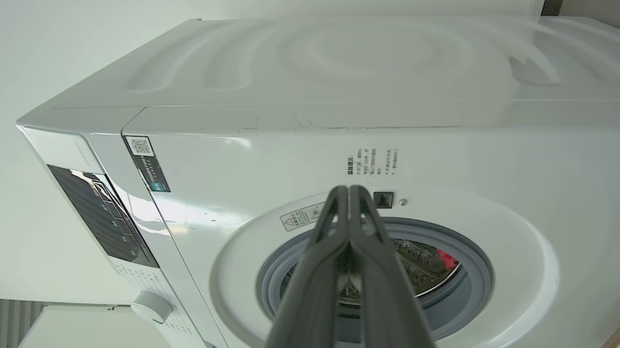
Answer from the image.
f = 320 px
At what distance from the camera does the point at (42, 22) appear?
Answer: The depth at the point at (42, 22) is 861mm.
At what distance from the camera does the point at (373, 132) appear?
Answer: The depth at the point at (373, 132) is 279mm.
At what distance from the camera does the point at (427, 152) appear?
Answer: The depth at the point at (427, 152) is 284mm.
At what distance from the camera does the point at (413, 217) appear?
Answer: The depth at the point at (413, 217) is 363mm.
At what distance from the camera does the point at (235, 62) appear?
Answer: The depth at the point at (235, 62) is 443mm.
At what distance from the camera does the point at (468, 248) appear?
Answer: The depth at the point at (468, 248) is 383mm.
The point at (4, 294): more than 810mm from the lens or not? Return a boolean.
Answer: True
